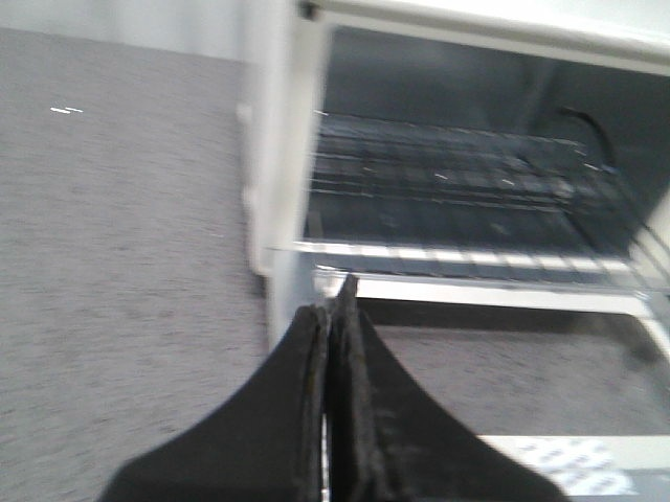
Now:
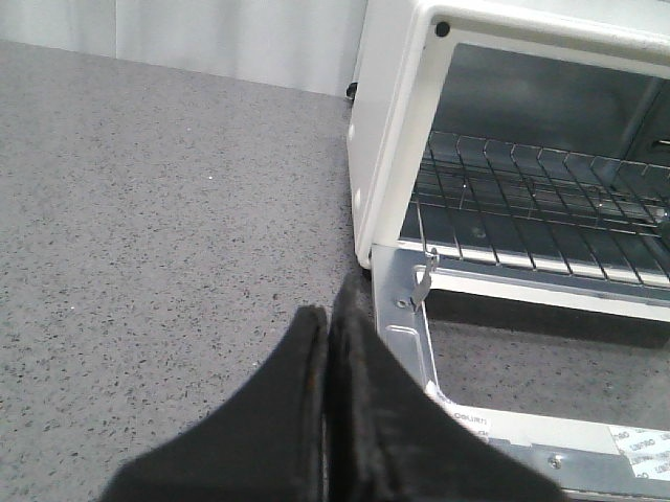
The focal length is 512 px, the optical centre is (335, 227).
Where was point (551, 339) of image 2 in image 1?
[459, 332]
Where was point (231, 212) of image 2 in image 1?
[114, 213]
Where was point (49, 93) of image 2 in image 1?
out of view
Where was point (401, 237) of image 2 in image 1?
[300, 238]
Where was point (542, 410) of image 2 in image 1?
hidden
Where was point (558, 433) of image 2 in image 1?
hidden
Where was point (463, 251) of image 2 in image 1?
[367, 248]
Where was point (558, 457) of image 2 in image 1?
hidden
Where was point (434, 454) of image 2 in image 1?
on the gripper
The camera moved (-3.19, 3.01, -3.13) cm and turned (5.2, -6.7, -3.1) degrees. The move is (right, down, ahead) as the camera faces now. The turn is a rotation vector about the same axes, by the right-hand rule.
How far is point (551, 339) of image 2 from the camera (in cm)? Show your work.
Same point in image 1: (459, 332)
Lens distortion: small
Corrected for the turn = (459, 332) rotated by (-5.2, 6.7, 3.1) degrees = (521, 395)
Shift in y = 395 − 339 = 56 px
Pixels from centre = 395 − 227 = 168 px
Depth = (focal length × move down − pixels from centre × move ahead) ÷ shift = (512 × 3.01 − 168 × (-3.13)) ÷ 56 = (1541.12 − (-525.84)) ÷ 56 = 2066.96 ÷ 56 = 36.9 cm
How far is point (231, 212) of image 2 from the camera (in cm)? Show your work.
Same point in image 1: (114, 213)
Lens distortion: small
Corrected for the turn = (114, 213) rotated by (-5.2, 6.7, 3.1) degrees = (182, 249)
Shift in x = 182 − 231 = -49 px
Pixels from centre = 182 − 335 = -153 px
Depth = (focal length × move right − pixels from centre × move ahead) ÷ shift = (512 × (-3.19) − (-153) × (-3.13)) ÷ (-49) = (-1633.28 − 478.89) ÷ (-49) = -2112.17 ÷ (-49) = 43.1 cm
